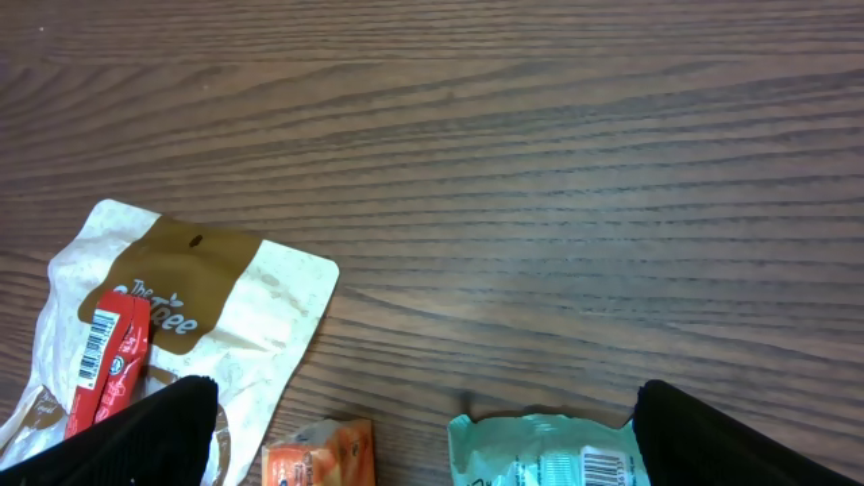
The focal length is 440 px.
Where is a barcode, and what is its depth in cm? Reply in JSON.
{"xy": [105, 319], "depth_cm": 19.4}
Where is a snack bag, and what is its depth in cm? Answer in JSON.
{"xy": [326, 456], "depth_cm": 15.0}
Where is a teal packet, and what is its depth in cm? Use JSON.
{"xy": [532, 450], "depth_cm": 16.4}
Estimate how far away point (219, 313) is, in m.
0.201
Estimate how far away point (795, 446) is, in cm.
16.1
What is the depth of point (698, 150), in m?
0.189
